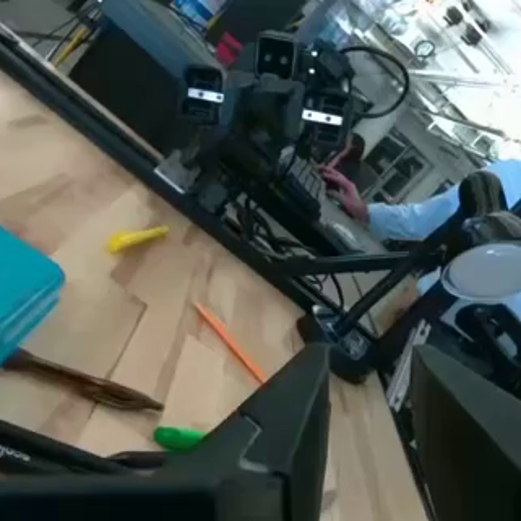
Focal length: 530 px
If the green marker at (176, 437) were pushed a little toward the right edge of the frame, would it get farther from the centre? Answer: No.
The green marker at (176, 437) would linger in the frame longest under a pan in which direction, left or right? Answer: Left.
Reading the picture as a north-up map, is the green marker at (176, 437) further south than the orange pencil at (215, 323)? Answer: Yes.
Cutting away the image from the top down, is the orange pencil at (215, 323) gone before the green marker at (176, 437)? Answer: Yes.
